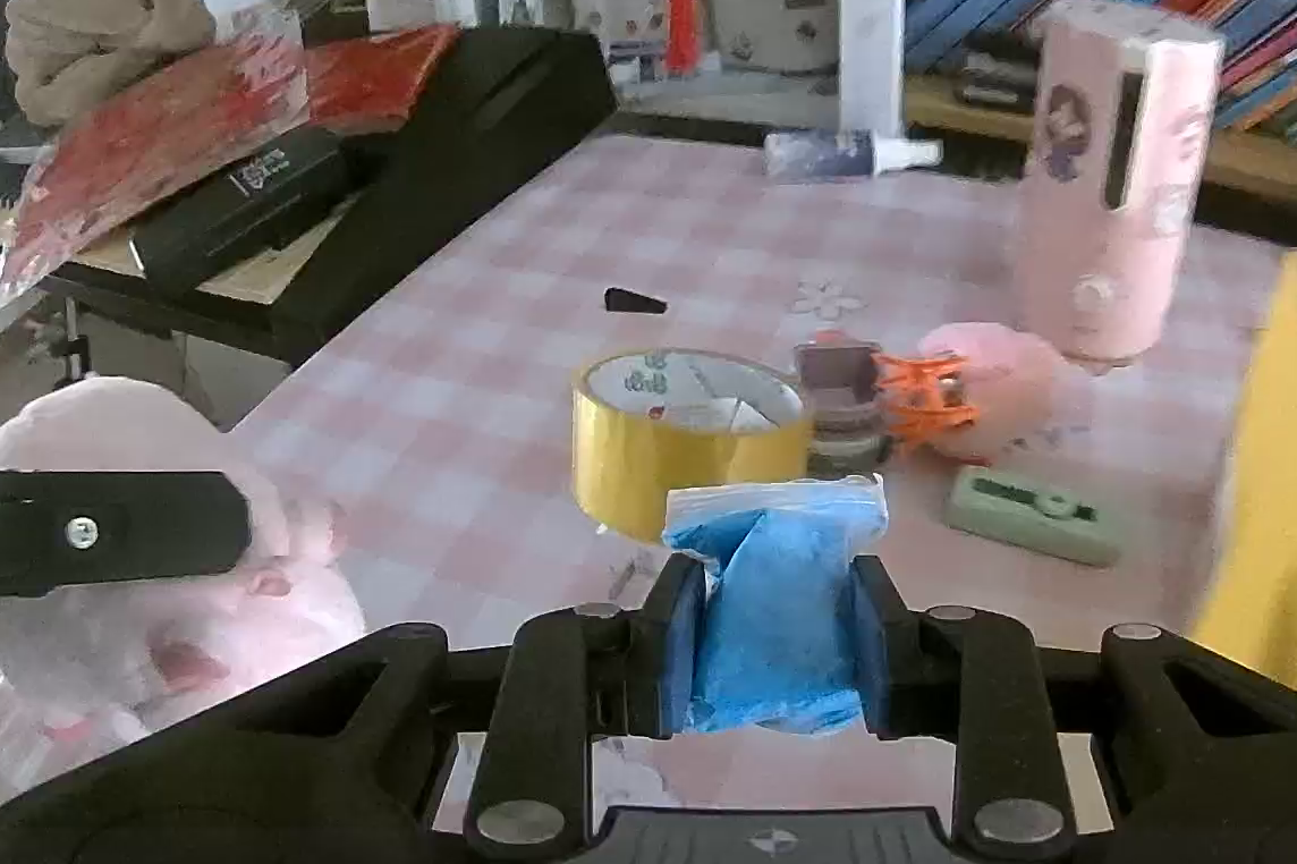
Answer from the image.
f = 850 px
Question: Determine the distance from the small blue bag at (x=770, y=620) to the green case at (x=1031, y=518). Report lengths in cm.
Answer: approximately 20.6 centimeters

Question: How wide is the orange clip from the gripper's point of view in cm?
Answer: approximately 3.3 centimeters

Question: Which object lies further away from the lens, the orange clip or the yellow tape roll?
Answer: the orange clip

Question: Between the yellow tape roll at (x=685, y=439) and the counter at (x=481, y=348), what's the distance in cm?
Answer: approximately 19.3 centimeters

Question: Distance from the tall pink canister at (x=1121, y=189) to the orange clip at (x=917, y=405) in cm?
Answer: approximately 13.8 centimeters

